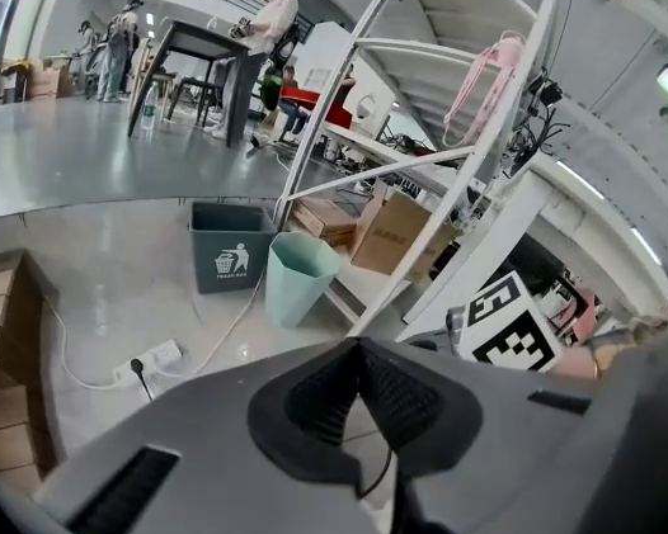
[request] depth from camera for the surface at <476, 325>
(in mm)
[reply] Looks like 135 millimetres.
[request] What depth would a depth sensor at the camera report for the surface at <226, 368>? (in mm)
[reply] It's roughly 507 millimetres from the lens.
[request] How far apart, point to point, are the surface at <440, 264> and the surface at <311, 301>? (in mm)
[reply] Straight line: 1575 millimetres.
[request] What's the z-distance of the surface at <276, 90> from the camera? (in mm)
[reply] 1281 millimetres.
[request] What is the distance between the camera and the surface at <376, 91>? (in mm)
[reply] 2930 millimetres or so.
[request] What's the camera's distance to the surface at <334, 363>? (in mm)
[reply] About 85 millimetres.
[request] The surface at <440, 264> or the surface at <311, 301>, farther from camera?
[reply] The surface at <440, 264> is deeper.
